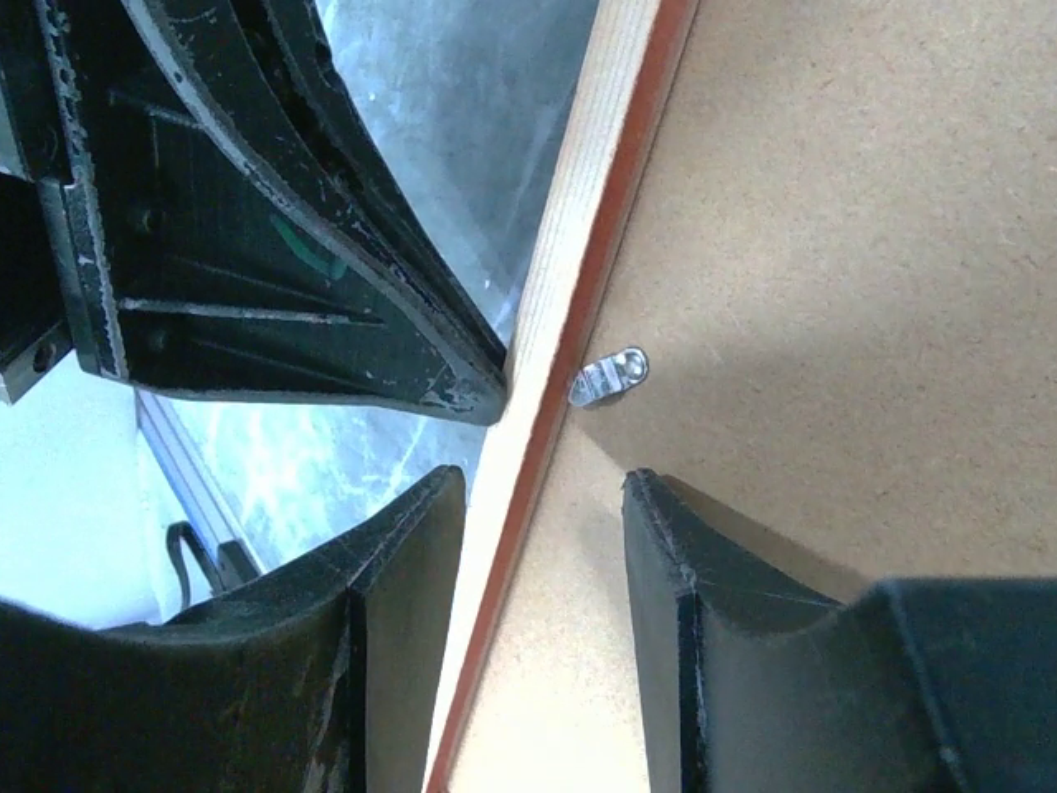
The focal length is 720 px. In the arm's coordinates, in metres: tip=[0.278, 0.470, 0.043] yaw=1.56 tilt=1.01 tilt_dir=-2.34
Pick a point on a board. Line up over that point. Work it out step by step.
Board: at (935, 248)
Where the gripper would land: (609, 463)
Error right in the image ≈ 0.064 m
Error up in the image ≈ 0.050 m
Image right, in the arm's axes = (cos(yaw), sin(yaw)) = (cos(1.56), sin(1.56)) = (0.011, 1.000)
Image up, in the arm's axes = (-sin(yaw), cos(yaw)) = (-1.000, 0.011)
Move = error right · image right + error up · image up = 0.064 · (0.011, 1.000) + 0.050 · (-1.000, 0.011) = (-0.049, 0.065) m
Target = tip + move = (0.278, 0.470) + (-0.049, 0.065) = (0.229, 0.535) m
Distance to move = √((-0.049)² + 0.065²) = 0.081 m
Lined up already (within 0.02 m)? 0.081 ≥ 0.02, so no
